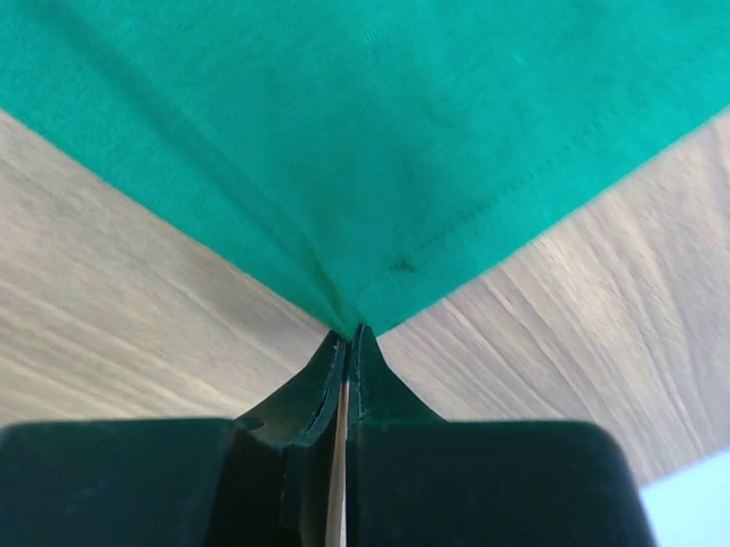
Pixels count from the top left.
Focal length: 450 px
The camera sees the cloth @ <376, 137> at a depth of 11.9cm.
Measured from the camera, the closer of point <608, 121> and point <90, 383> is point <608, 121>.
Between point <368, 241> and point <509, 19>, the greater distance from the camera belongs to point <368, 241>.
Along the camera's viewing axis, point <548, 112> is 12.0cm out.
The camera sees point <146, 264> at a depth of 12.9cm.
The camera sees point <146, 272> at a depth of 13.0cm.
